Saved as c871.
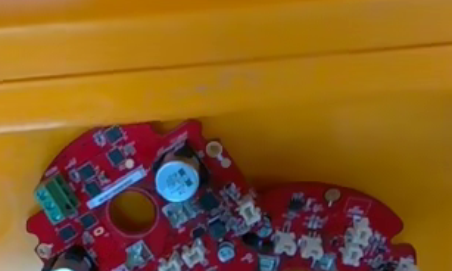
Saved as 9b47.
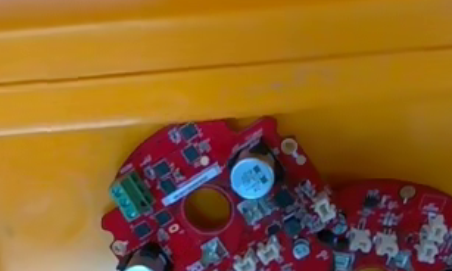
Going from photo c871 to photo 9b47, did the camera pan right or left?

left

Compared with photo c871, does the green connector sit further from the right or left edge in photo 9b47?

left

